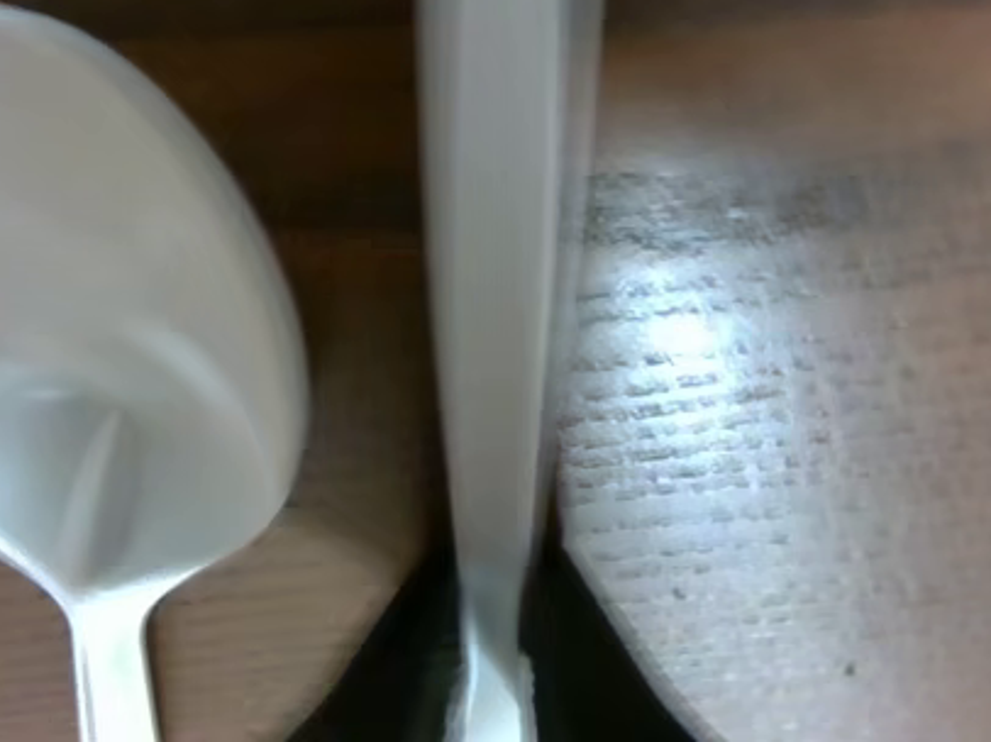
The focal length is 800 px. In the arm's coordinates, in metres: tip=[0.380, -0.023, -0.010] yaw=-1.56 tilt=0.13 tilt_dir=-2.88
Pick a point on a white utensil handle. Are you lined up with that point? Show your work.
White utensil handle: at (123, 655)
Spot straight below the gripper: (475, 583)
Gap right in the image ≈ -0.046 m
Gap up in the image ≈ -0.014 m
Image right, in the arm's axes = (cos(yaw), sin(yaw)) = (cos(-1.56), sin(-1.56)) = (0.011, -1.000)
Image up, in the arm's axes = (-sin(yaw), cos(yaw)) = (1.000, 0.011)
Move = gap right × image right + gap up × image up = -0.046 × (0.011, -1.000) + (-0.014) × (1.000, 0.011) = (-0.015, 0.046) m
New position = tip + move = (0.380, -0.023) + (-0.015, 0.046) = (0.365, 0.023) m
Distance to move = √((-0.015)² + 0.046²) = 0.048 m
Lined up (within 0.02 m)? 0.048 ≥ 0.02, so no
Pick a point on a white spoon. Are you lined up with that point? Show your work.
White spoon: at (47, 306)
Spot straight below the gripper: (475, 583)
Gap right in the image ≈ -0.038 m
Gap up in the image ≈ 0.041 m
Image right, in the arm's axes = (cos(yaw), sin(yaw)) = (cos(-1.56), sin(-1.56)) = (0.011, -1.000)
Image up, in the arm's axes = (-sin(yaw), cos(yaw)) = (1.000, 0.011)
Move = gap right × image right + gap up × image up = -0.038 × (0.011, -1.000) + 0.041 × (1.000, 0.011) = (0.041, 0.038) m
New position = tip + move = (0.380, -0.023) + (0.041, 0.038) = (0.421, 0.015) m
Distance to move = √(0.041² + 0.038²) = 0.056 m
Lined up (within 0.02 m)? 0.056 ≥ 0.02, so no
